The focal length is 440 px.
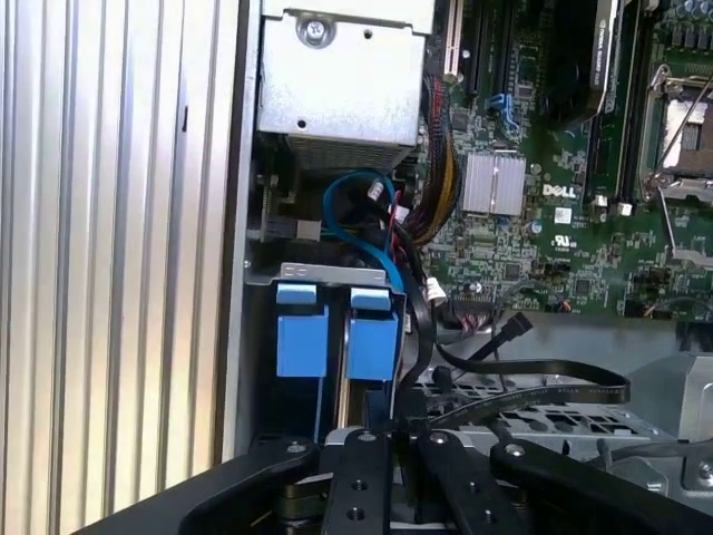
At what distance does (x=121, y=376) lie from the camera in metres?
0.333

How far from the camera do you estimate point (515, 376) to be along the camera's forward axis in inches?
13.12

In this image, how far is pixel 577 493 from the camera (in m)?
0.089

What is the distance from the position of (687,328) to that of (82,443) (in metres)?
0.491

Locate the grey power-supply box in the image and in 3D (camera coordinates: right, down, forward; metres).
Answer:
(340, 73), at (-0.006, -0.076, 0.168)

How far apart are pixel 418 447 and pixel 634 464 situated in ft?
0.558

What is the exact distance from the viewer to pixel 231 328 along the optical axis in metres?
0.170

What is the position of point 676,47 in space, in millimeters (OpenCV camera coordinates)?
(236, -166, 322)

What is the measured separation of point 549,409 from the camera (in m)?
0.300

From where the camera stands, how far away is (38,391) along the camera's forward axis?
12.87 inches

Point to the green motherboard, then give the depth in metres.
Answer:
(557,223), 0.329 metres

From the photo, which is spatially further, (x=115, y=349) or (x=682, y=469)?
(x=115, y=349)

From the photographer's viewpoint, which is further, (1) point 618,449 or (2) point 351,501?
(1) point 618,449

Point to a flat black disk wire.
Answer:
(535, 392)

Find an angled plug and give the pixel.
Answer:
(515, 326)

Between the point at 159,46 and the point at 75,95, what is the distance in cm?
7.0

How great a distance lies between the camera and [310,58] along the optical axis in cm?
16.7

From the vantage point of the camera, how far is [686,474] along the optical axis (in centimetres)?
26.8

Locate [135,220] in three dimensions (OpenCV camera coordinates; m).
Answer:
(-0.165, -0.039, 0.325)

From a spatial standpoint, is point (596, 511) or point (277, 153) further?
point (277, 153)

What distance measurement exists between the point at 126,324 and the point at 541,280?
31.6cm
